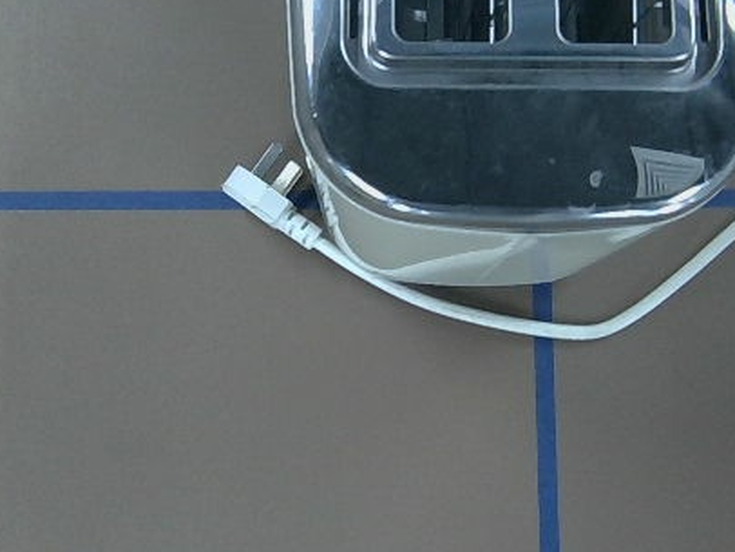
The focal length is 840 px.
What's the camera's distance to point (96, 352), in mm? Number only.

435

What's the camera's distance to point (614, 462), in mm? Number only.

426

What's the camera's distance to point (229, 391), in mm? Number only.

432

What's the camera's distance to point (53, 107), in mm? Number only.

452

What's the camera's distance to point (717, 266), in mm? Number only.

438

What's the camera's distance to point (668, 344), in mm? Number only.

433

